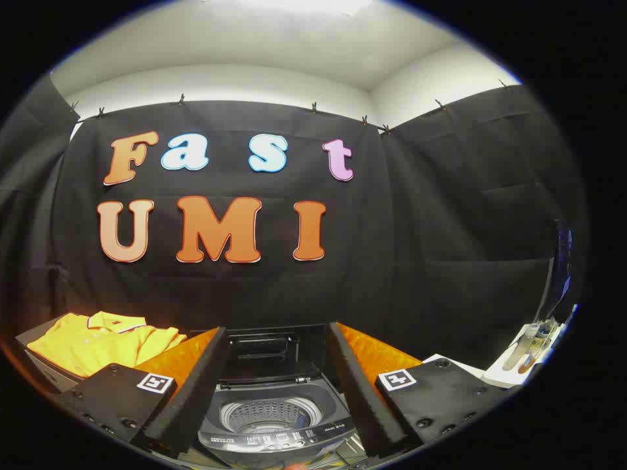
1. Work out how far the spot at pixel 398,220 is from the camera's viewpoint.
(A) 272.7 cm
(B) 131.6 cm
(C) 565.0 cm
B
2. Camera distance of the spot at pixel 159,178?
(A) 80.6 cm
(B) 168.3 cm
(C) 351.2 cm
A
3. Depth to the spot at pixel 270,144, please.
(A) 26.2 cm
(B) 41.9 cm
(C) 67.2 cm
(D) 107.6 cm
D
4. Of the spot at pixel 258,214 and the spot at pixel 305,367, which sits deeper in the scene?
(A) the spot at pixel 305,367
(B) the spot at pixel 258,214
B
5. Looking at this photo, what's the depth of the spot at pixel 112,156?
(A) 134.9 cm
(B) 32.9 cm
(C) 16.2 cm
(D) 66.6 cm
D
